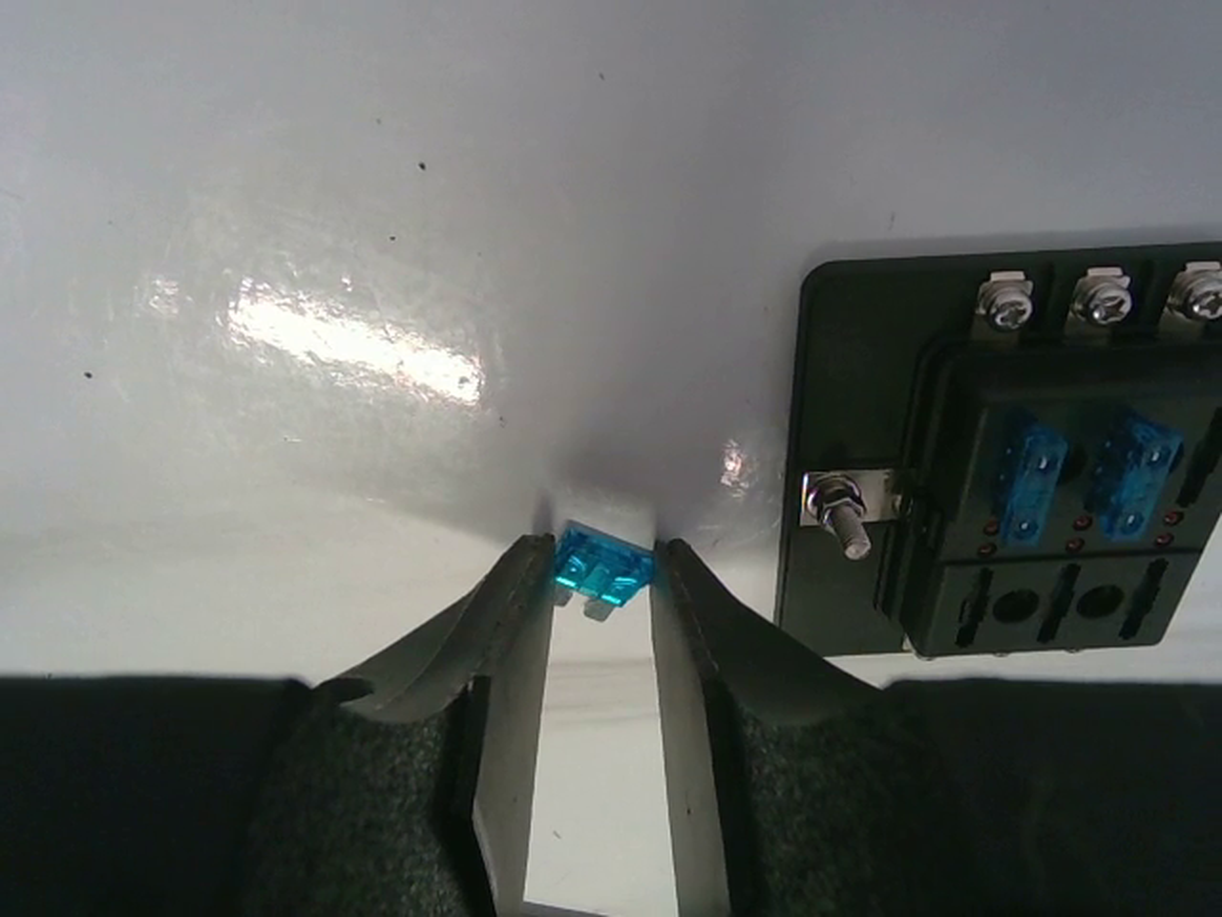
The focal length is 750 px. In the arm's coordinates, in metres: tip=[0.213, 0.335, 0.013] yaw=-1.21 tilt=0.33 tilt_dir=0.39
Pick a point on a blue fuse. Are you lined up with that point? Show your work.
Blue fuse: pixel (604, 568)
Spot straight below the gripper: (587, 554)
Offset right in the picture ≈ 0.003 m
Offset up in the picture ≈ -0.001 m
Picture right, in the arm's axes = (cos(yaw), sin(yaw)) = (cos(-1.21), sin(-1.21)) = (0.353, -0.936)
Picture up, in the arm's axes = (-sin(yaw), cos(yaw)) = (0.936, 0.353)
Move = offset right × picture right + offset up × picture up = 0.003 × (0.353, -0.936) + (-0.001) × (0.936, 0.353) = (0.000, -0.003) m
Target = tip + move = (0.213, 0.335) + (0.000, -0.003) = (0.213, 0.332) m
Length of the move = √(0.000² + (-0.003)²) = 0.003 m
Lined up (within 0.02 m)? 0.003 < 0.02, so yes
